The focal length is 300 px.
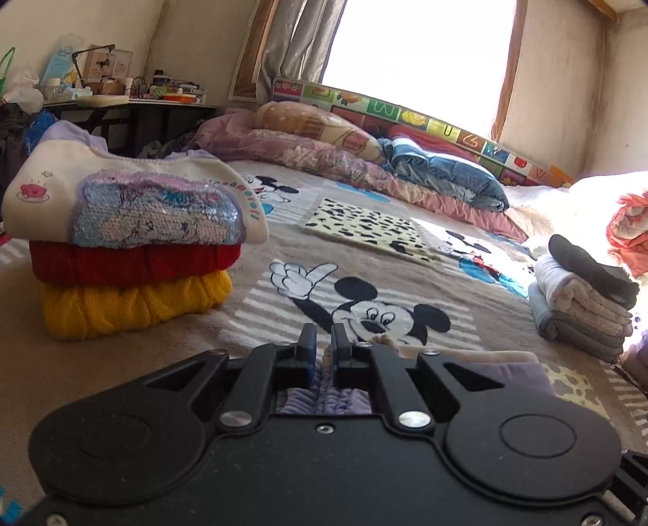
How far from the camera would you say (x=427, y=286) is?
45.9 cm

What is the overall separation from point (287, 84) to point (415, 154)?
79.4 centimetres

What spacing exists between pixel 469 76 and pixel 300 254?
5.142ft

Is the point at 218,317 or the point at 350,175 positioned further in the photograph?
the point at 350,175

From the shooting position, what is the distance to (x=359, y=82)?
1.397 meters

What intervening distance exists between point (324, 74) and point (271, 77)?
0.278 metres

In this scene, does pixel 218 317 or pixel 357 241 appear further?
pixel 357 241

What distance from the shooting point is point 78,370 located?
0.160 m

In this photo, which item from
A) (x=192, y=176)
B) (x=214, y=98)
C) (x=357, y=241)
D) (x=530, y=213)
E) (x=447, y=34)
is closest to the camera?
(x=192, y=176)

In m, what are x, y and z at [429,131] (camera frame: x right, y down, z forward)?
(0.546, -0.682, 1.431)

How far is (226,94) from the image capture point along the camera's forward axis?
1.499 m

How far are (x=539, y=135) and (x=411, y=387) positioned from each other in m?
1.984

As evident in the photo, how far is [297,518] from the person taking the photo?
35mm

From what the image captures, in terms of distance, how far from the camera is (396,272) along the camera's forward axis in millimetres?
479

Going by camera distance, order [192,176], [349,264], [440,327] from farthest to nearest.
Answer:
[349,264], [440,327], [192,176]

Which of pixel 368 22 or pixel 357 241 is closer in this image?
pixel 357 241

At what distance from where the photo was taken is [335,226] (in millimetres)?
626

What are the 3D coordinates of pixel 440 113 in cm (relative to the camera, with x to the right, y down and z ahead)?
(62.3, -80.1, 142.8)

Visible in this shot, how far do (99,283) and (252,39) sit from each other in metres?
1.723

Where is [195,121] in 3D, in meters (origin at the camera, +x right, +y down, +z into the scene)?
(-0.768, -0.818, 1.519)

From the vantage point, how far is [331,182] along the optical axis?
106.6 centimetres

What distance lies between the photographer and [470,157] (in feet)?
4.401

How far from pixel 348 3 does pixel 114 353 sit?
1793mm
